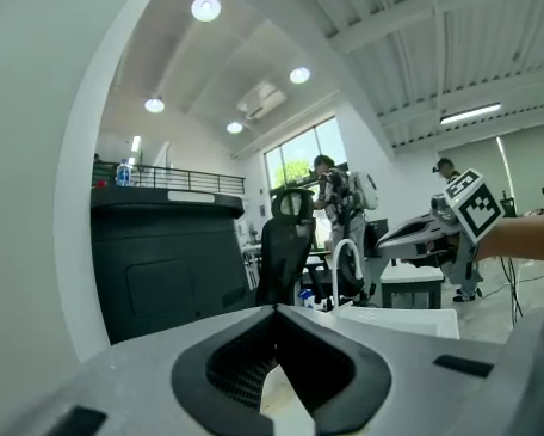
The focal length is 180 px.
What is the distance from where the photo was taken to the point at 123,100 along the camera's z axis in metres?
3.727

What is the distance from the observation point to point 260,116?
548.4cm

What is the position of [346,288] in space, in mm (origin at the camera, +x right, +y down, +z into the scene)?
(570, 538, 1274)

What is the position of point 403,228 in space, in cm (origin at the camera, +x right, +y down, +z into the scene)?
(23.0, 1.9, 27.6)

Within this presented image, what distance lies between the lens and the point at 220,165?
21.292 ft

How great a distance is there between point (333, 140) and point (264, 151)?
255.5 centimetres

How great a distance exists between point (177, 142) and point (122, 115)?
6.301 feet

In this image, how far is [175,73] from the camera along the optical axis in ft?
11.569

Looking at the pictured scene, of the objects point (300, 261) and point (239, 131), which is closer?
point (300, 261)

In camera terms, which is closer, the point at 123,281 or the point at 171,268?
the point at 123,281

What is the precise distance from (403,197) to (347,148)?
1.985 m

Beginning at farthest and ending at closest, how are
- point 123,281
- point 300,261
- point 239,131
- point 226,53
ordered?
1. point 239,131
2. point 226,53
3. point 300,261
4. point 123,281

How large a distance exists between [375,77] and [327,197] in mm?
1747

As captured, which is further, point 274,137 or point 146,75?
point 274,137

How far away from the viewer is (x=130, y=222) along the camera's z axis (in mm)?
336

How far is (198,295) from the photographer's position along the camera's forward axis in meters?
0.440

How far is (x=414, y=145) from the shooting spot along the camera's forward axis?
11.809 ft

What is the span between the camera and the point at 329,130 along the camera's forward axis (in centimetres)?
497.8

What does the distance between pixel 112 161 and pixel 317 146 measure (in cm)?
627.3

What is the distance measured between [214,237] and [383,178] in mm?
4841

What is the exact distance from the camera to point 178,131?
5.264m

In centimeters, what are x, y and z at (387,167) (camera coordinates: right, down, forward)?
(293.5, -127.0, 407.5)

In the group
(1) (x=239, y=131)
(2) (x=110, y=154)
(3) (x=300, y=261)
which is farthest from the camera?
(1) (x=239, y=131)
